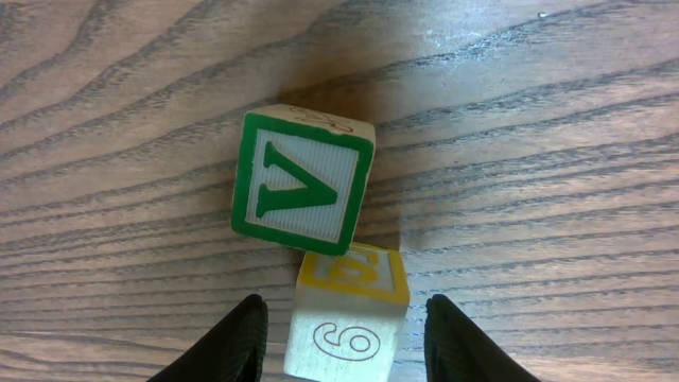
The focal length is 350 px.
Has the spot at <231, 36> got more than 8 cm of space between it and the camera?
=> yes
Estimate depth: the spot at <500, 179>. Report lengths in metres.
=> 0.104 m
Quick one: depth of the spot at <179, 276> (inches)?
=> 4.9 in
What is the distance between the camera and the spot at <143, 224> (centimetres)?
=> 12.0 cm
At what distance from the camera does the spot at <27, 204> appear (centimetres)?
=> 12.2 cm
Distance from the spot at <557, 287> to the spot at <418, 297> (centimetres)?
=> 4.5 cm
